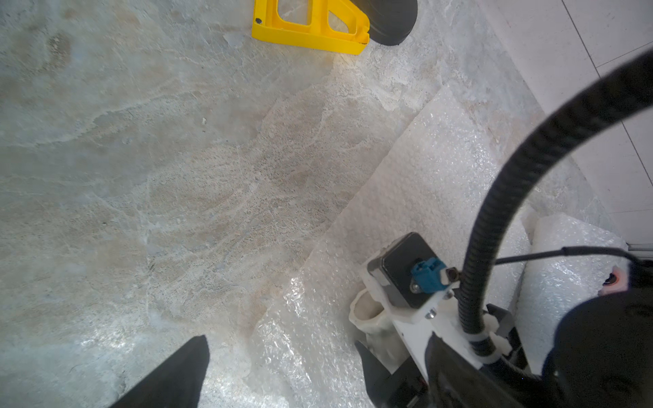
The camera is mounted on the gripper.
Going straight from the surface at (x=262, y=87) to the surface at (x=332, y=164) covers 93 mm.
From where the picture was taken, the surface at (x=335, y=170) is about 232 mm away.
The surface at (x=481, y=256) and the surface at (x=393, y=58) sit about 278 mm from each other.
